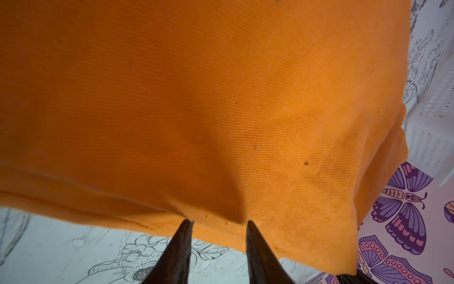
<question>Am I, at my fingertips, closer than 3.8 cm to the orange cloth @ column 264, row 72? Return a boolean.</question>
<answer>False</answer>
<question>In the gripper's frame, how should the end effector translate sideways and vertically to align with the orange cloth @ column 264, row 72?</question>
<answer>Right: 2.0 cm, up: 8.1 cm</answer>
